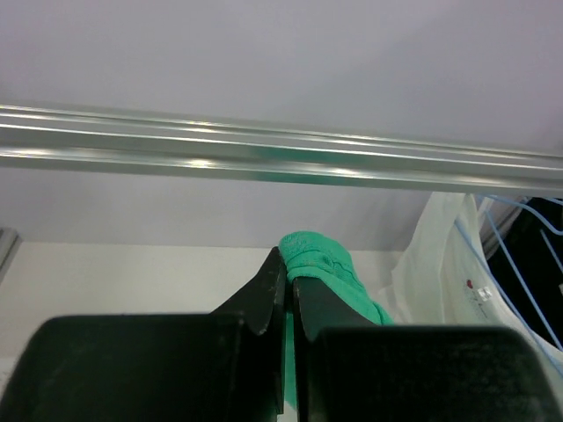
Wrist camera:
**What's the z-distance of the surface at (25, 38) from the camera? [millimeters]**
~426 millimeters

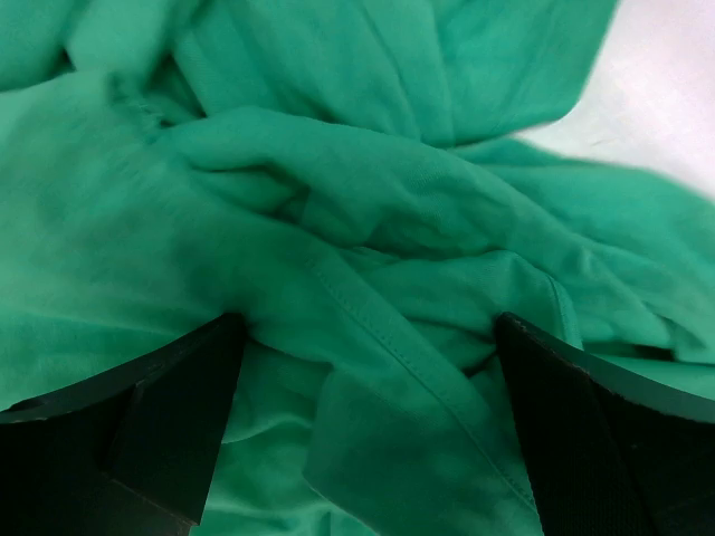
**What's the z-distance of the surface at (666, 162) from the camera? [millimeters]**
~151 millimeters

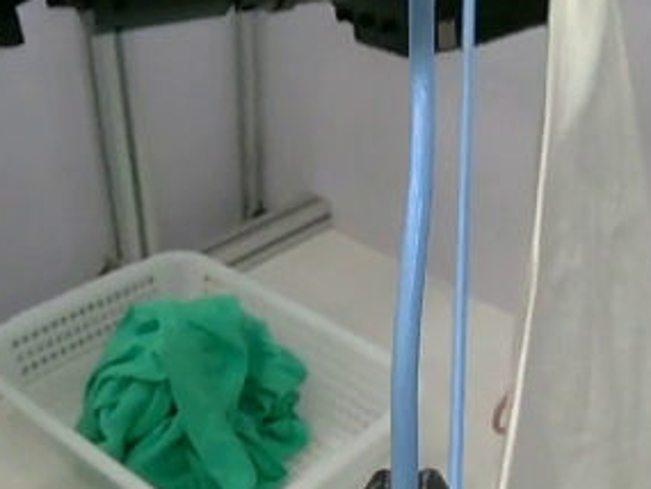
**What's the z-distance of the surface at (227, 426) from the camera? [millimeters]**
~761 millimeters

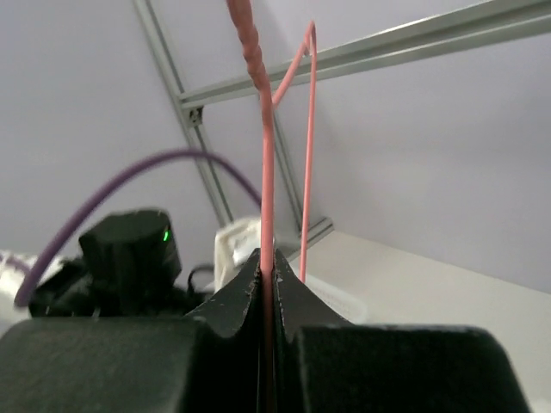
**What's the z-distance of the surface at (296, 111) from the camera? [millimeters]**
~904 millimeters

